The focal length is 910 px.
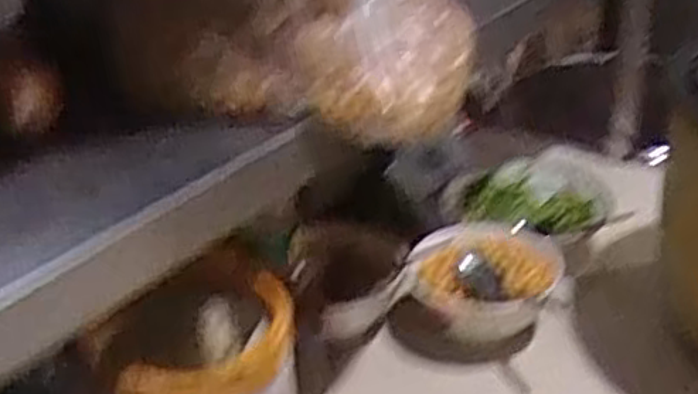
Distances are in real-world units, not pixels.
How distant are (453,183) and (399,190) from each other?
2.79 inches

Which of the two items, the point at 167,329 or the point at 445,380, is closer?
the point at 167,329

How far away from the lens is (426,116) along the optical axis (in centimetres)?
63.2

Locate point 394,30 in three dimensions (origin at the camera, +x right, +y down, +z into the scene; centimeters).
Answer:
(3.2, -11.3, 62.7)

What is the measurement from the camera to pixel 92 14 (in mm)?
743

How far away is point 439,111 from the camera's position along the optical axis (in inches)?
25.18

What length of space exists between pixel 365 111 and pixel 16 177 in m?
0.210

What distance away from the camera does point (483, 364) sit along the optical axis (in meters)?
0.797

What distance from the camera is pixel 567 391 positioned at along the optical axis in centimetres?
75.1

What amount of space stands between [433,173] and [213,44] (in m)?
0.436

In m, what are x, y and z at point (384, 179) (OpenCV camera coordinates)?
(0.037, -0.018, 0.934)

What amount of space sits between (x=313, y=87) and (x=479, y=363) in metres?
0.343

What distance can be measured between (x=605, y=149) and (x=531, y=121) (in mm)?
361

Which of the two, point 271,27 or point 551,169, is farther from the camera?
point 551,169

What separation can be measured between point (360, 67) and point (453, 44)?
0.117 meters

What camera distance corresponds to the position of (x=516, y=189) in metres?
1.005

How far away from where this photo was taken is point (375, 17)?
2.018 ft

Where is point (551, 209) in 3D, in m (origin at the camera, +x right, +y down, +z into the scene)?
(0.222, 0.013, 0.982)

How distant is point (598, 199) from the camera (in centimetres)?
97.0

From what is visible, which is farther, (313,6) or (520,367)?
(520,367)

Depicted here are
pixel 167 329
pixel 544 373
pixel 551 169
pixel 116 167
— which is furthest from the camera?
pixel 551 169

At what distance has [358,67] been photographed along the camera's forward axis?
579 mm

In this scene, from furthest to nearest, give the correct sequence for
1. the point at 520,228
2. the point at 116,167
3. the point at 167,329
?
the point at 520,228 > the point at 167,329 > the point at 116,167
